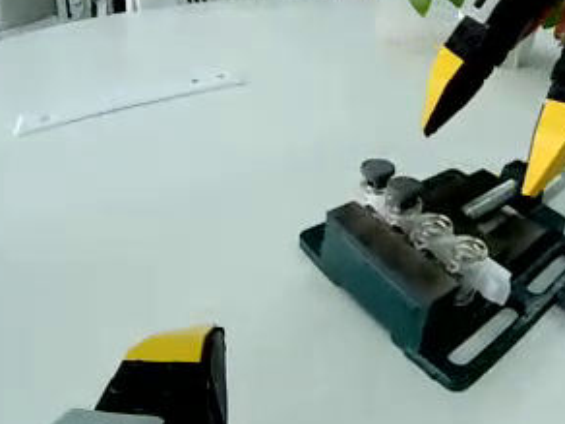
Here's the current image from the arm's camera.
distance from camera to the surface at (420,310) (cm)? 17.6 centimeters
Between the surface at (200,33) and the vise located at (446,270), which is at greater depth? The surface at (200,33)
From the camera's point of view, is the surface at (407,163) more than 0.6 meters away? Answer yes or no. No
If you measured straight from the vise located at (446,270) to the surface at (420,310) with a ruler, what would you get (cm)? 2.6 centimeters
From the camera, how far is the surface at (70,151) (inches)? 14.8 inches
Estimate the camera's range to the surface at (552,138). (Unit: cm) 14.9 centimeters
